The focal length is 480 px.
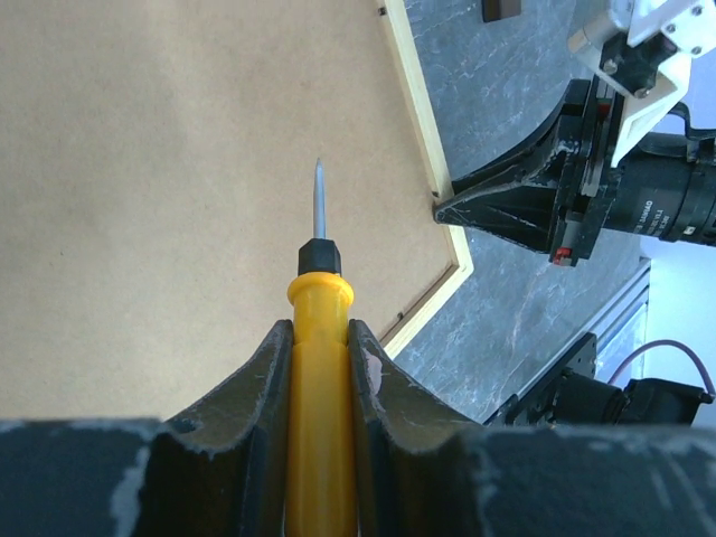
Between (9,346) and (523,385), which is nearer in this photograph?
(9,346)

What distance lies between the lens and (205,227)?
0.236m

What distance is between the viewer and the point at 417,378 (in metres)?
0.394

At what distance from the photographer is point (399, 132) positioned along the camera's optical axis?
32.3cm

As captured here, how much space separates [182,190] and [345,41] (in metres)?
0.131

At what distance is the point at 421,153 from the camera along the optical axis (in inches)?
13.44

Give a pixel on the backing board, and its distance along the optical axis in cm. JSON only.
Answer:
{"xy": [69, 168], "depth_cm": 18.9}

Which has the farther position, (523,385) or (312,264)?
(523,385)

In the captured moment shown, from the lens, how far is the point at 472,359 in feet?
1.474

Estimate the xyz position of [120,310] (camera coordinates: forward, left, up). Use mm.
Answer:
(213, 109, -19)

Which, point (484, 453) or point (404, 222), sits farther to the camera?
point (404, 222)

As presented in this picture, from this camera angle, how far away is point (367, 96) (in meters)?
0.296

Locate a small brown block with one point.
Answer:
(500,9)

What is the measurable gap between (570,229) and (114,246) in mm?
250

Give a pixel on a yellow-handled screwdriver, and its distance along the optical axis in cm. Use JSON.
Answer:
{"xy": [320, 369], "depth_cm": 10.6}

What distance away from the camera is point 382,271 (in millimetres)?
335

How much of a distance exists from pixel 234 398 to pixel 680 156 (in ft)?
0.895

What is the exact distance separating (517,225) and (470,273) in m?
0.075

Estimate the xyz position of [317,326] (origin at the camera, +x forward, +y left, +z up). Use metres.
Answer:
(0.123, 0.011, -0.015)

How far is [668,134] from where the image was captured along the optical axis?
27.0 cm
